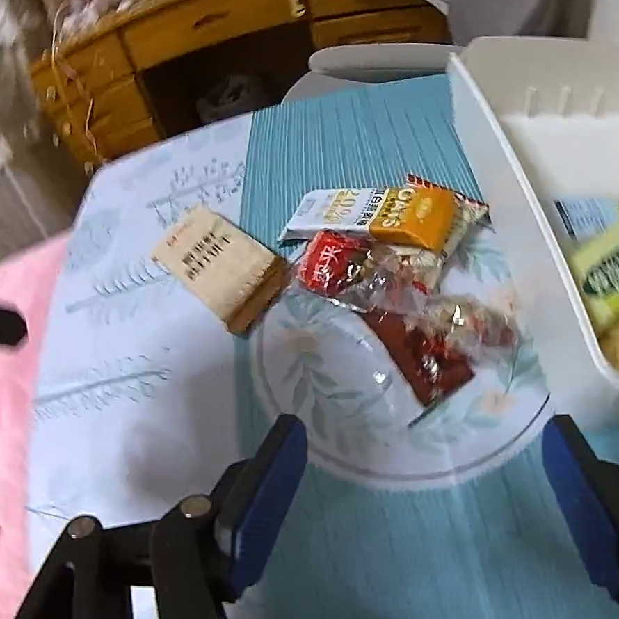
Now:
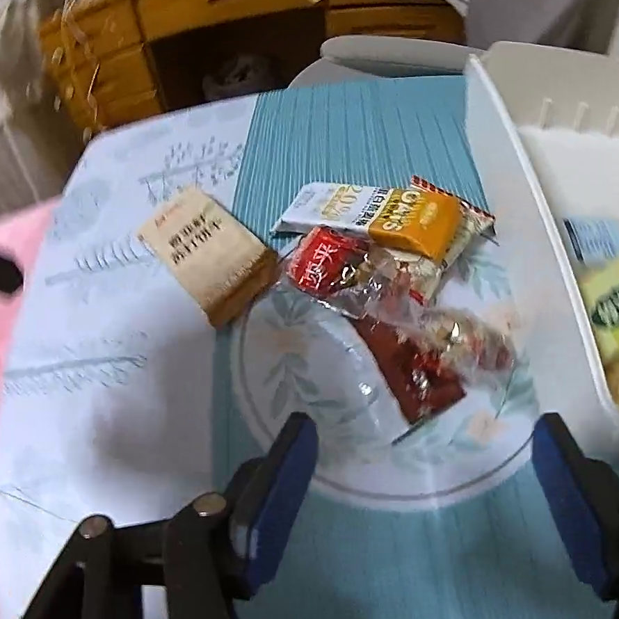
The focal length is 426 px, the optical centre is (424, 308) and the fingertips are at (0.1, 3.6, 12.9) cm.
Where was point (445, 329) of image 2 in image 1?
[447, 312]
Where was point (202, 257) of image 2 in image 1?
[215, 271]
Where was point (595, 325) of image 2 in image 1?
[586, 296]
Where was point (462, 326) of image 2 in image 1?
[463, 308]
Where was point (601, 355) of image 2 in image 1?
[595, 324]
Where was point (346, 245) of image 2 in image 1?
[349, 245]
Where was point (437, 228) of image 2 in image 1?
[433, 221]
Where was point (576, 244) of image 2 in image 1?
[568, 222]
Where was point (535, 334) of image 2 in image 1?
[535, 313]
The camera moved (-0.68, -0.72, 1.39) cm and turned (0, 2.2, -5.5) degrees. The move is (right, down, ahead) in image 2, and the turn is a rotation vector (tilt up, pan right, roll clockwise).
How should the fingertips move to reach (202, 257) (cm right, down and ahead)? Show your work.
Match in image 1: (215, 271)
Lens distortion: too large to triangulate
Depth by eye ≈ 25.9 cm
Right of the camera ≈ -15.1 cm
Down from the camera ≈ -3.5 cm
Offset = (right, down, depth) - fingertips = (-15.1, -3.5, 25.9) - (0.1, 3.6, 12.9) = (-15.2, -7.1, 13.0) cm
Between the fingers? no
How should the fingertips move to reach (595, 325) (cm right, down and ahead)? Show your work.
Match in image 1: (586, 296)
Lens distortion: small
Without the rotation = (586, 296) rotated by (0, -2.2, 5.5) degrees = (568, 311)
Parallax in x = 568 - 595 = -27 px
Pixels from centre = 568 - 424 = 144 px
Depth = (focal length · move right - pixels from centre · move ahead) / parallax = (426 · (-0.68) - 144 · 1.39) / (-27) = (-289.68 - 200.16) / (-27) = -489.84 / (-27) = 18.1 cm
Right of the camera ≈ 7.7 cm
Down from the camera ≈ 0.8 cm
Offset = (right, down, depth) - fingertips = (7.7, 0.8, 18.1) - (0.1, 3.6, 12.9) = (7.6, -2.8, 5.2) cm
Between the fingers? no
